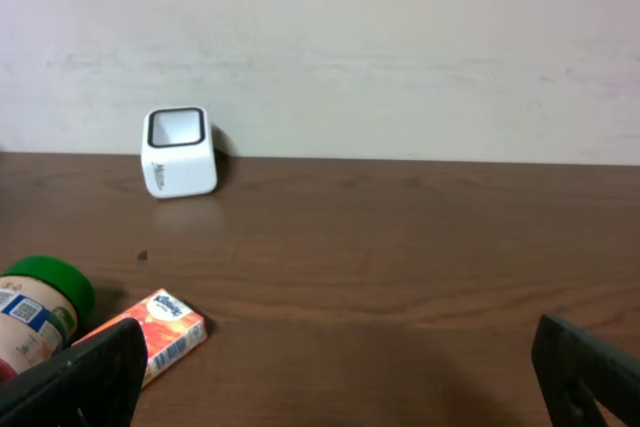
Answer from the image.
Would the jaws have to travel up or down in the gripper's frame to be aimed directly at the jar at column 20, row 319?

Down

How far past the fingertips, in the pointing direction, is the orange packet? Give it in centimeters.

About 14.9 centimetres

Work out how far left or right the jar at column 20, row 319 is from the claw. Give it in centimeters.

19.8 centimetres left

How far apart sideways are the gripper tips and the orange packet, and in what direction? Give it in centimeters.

12.1 centimetres left

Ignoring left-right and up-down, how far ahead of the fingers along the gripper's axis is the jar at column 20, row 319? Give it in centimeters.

About 11.6 centimetres

